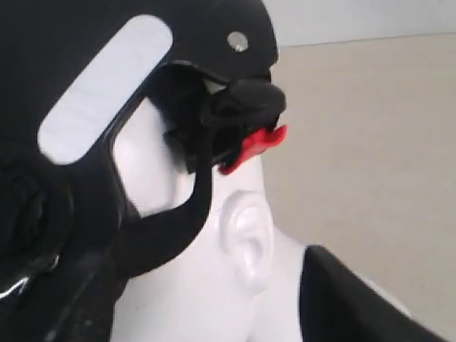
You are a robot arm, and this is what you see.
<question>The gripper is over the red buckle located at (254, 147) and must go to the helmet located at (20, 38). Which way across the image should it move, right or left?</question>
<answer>Left.</answer>
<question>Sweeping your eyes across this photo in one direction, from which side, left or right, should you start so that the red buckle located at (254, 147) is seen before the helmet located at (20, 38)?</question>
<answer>Right.</answer>
